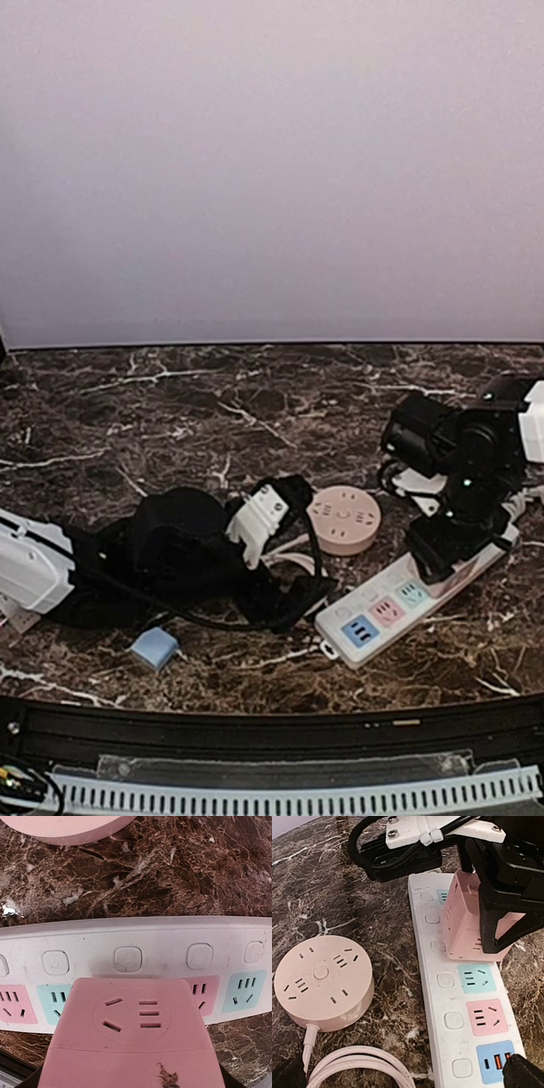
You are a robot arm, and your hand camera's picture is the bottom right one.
Which horizontal and vertical shift centers the end effector on the pink cube plug at pixel (467, 914)? [centimetres]

Shift it 4.6 cm right and 3.8 cm up.

how far away is the pink cube plug at pixel (467, 914) from the camera in this shot
[centimetres]

It's 17.6 cm away.

